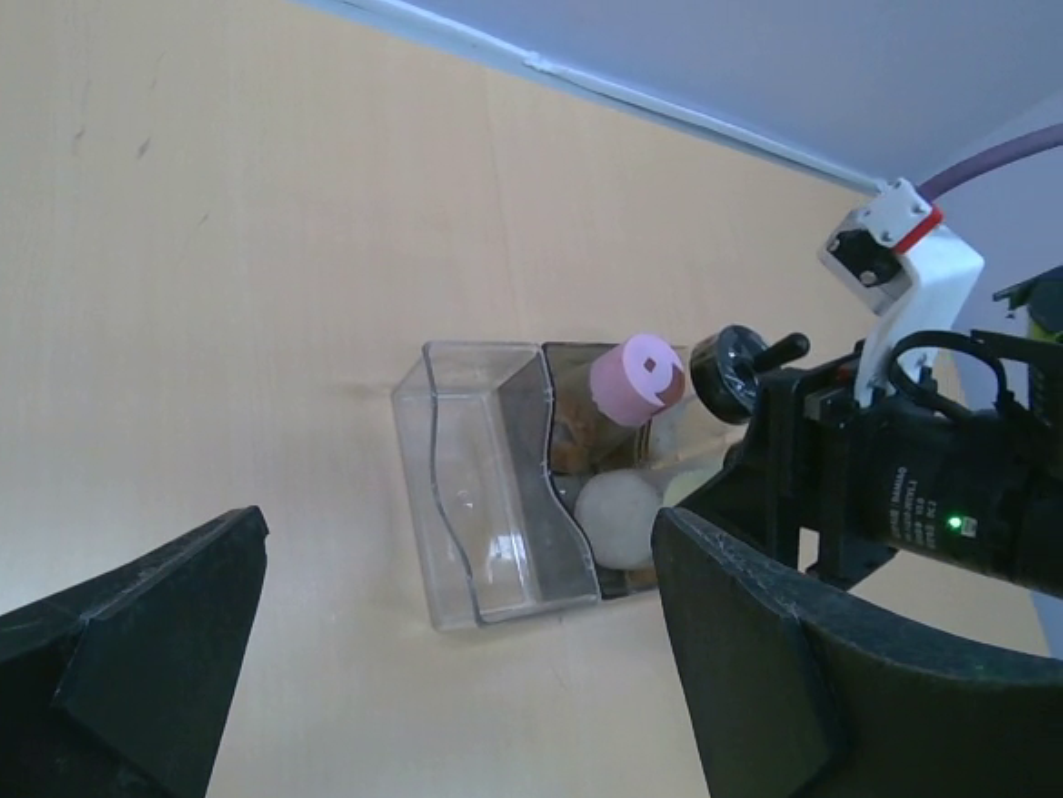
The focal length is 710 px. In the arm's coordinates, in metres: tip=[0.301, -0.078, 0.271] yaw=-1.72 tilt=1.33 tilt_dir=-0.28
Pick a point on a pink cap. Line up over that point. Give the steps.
Pink cap: pixel (636, 379)
Where the gripper would land: (241, 655)
Gap right in the image ≈ 0.181 m
Gap up in the image ≈ 0.150 m
Image right, in the arm's axes = (cos(yaw), sin(yaw)) = (cos(-1.72), sin(-1.72)) = (-0.149, -0.989)
Image up, in the arm's axes = (-sin(yaw), cos(yaw)) = (0.989, -0.149)
Move = gap right × image right + gap up × image up = 0.181 × (-0.149, -0.989) + 0.150 × (0.989, -0.149) = (0.121, -0.201) m
Target = tip + move = (0.301, -0.078) + (0.121, -0.201) = (0.422, -0.279) m
Length of the move = √(0.121² + (-0.201)²) = 0.235 m
Lined up before moving (within 0.02 m)? 0.235 ≥ 0.02, so no
